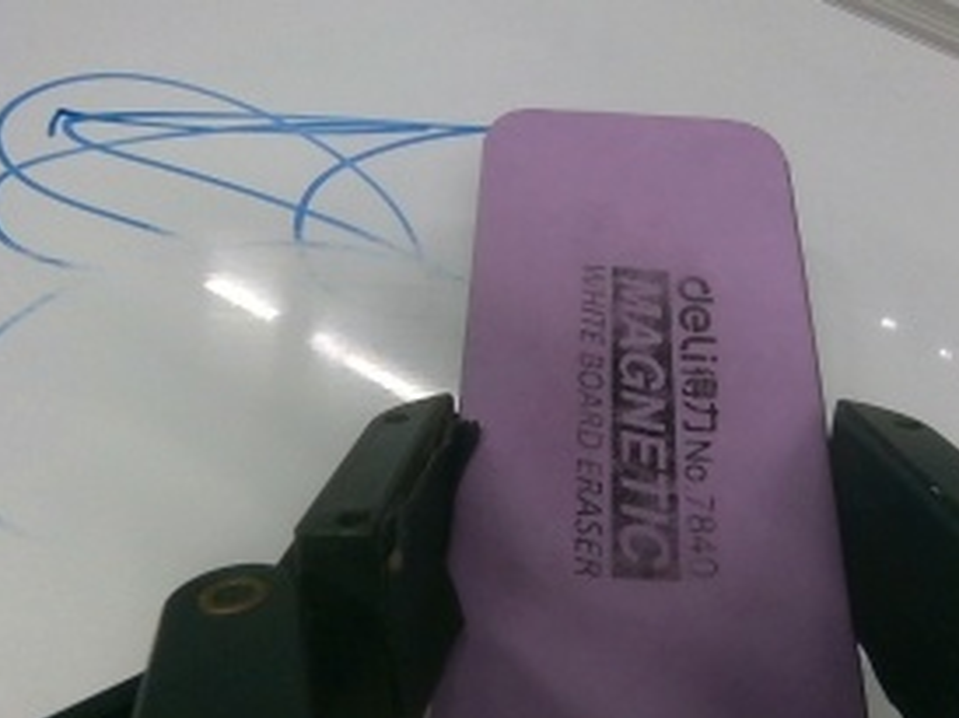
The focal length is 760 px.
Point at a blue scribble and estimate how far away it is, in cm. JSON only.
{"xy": [131, 138], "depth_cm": 15.0}
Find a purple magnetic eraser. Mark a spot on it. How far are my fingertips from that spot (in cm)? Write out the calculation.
Where the fingertips would meet: at (625, 464), depth ≈ 11.2 cm
Purple magnetic eraser: at (652, 709), depth ≈ 7.8 cm
Ahead = object depth − fingertip depth = 7.8 − 11.2 = -3.4 cm
Right of the fingertips ≈ 0.0 cm
Down from the fingertips ≈ 2.3 cm
Straight-line distance = √(ahead² + right² + down²) = √((-3.4)² + 0.0² + 2.3²) = 4.1 cm
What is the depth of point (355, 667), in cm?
6.9
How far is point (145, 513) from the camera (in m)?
0.119
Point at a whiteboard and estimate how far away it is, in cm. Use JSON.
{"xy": [89, 425], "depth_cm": 12.4}
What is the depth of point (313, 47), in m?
0.166
